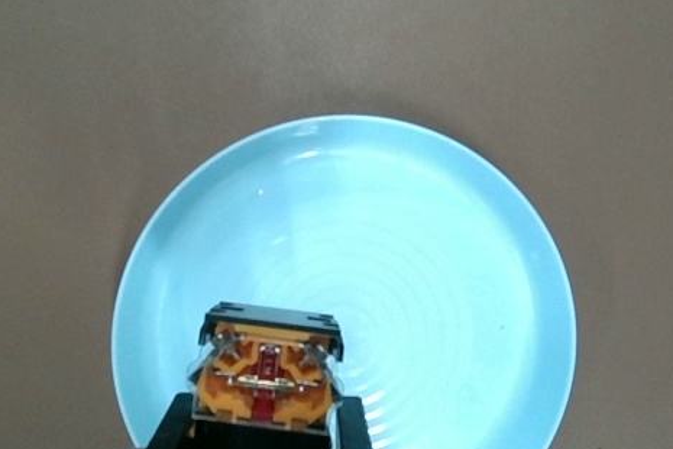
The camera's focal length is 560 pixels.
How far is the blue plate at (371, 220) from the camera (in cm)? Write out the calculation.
Physical size: about 17.8 cm
Edge pixels: (129, 262), (573, 327)
Size in the image = sqrt((573 - 129)^2 + (327 - 262)^2) = 449 px
Distance from the camera = focal length * physical size / size in the image = 560 * 17.8 / 449 = 22.2 cm
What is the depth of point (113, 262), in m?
0.235
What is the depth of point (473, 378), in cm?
24.1
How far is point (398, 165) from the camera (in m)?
0.226
